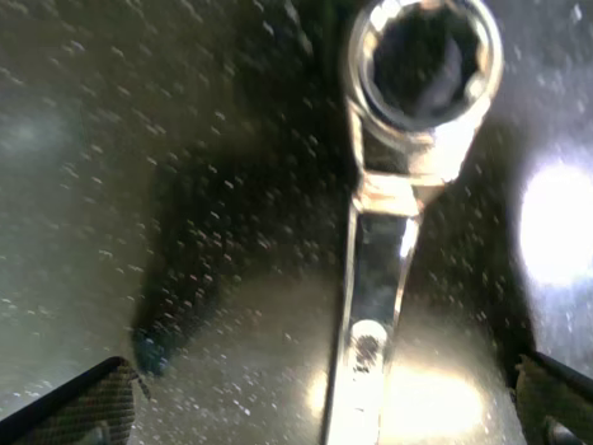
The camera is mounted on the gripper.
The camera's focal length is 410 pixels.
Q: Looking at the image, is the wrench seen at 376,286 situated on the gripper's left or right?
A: Right.
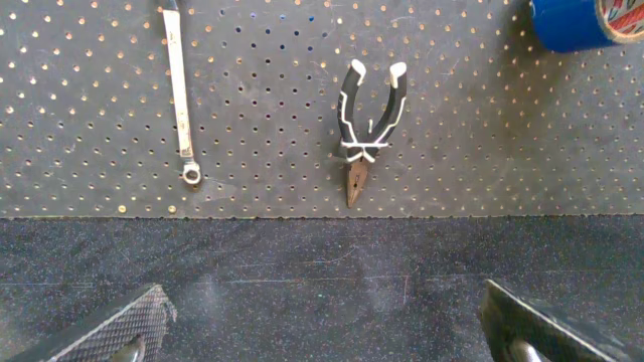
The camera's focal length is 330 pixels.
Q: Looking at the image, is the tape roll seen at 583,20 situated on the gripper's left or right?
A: Right.
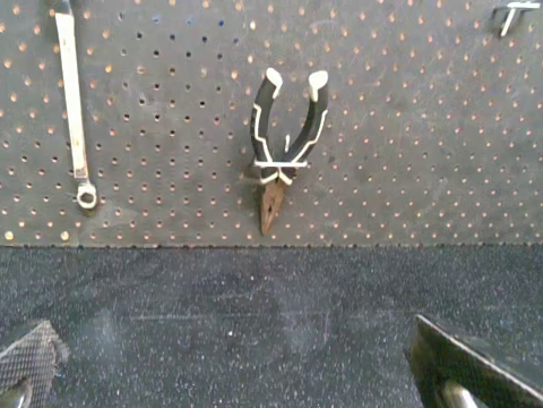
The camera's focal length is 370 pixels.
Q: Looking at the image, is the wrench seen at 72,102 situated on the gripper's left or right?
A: Left.
